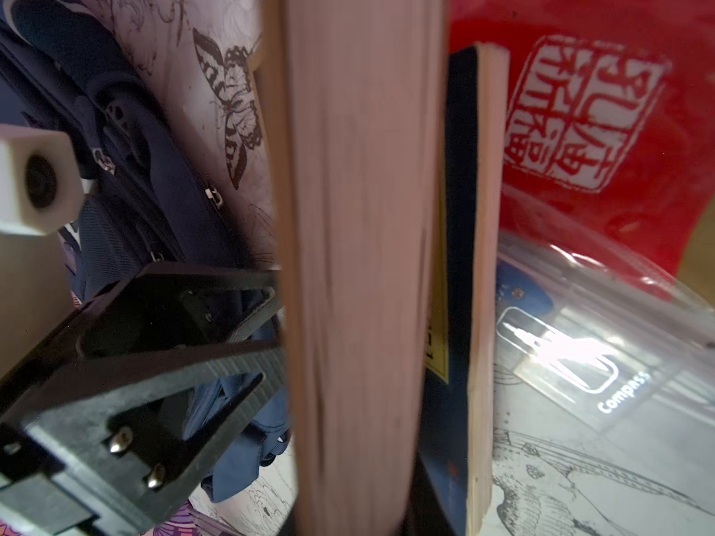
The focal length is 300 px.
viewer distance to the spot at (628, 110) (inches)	3.3
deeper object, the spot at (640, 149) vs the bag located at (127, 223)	bag located at (127, 223)
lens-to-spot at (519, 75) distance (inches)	3.7
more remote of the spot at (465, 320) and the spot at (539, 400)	spot at (539, 400)
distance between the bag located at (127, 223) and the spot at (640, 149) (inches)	11.6
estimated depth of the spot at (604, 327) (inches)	4.2
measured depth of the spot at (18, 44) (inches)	8.0
